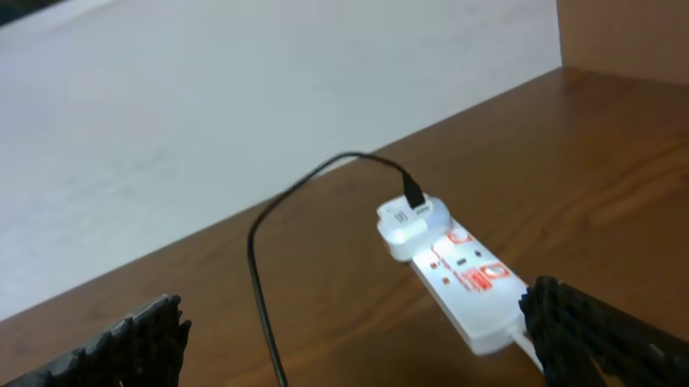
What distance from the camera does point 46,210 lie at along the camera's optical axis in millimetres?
542

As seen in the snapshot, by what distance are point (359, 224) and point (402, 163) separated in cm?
14.7

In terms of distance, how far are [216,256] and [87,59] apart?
1.061 ft

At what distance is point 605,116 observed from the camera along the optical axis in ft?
1.528

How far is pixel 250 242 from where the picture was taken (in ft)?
1.661

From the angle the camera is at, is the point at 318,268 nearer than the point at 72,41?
Yes

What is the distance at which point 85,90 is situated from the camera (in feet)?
1.597

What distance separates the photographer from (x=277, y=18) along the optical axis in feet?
1.651

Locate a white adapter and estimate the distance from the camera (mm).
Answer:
(411, 225), 329 mm

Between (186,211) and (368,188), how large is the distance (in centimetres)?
31.5

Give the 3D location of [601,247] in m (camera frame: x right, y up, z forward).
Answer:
(0.228, -0.049, 0.304)

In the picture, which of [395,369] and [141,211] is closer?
[395,369]

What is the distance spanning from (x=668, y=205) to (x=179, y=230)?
652 mm

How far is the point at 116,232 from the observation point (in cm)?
58.3

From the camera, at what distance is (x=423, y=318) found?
0.999ft

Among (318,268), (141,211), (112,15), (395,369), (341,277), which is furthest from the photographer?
(141,211)

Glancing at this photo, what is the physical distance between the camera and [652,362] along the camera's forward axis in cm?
5.7

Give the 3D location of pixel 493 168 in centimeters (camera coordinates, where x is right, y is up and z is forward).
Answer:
(20.0, 3.1, 45.7)
